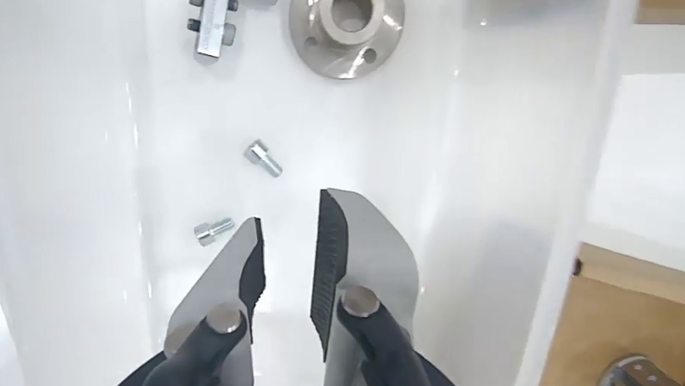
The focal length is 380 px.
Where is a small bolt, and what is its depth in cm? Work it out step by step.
Location: (256, 152)
Edges: (249, 145), (279, 175)
Size in pixels = √((279 − 249)² + (175 − 145)²) = 42 px
True size ≈ 2.4 cm
Depth = focal length × true size ÷ size in pixels = 380 × 2.4 ÷ 42 = 21.7 cm
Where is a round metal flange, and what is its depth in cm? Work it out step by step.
Location: (348, 5)
Edges: (289, 15), (404, 15)
Size in pixels = 404 − 289 = 115 px
True size ≈ 5.9 cm
Depth = focal length × true size ÷ size in pixels = 380 × 5.9 ÷ 115 = 19.5 cm
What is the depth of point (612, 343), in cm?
25.5
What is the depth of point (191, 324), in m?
0.087
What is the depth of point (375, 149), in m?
0.212
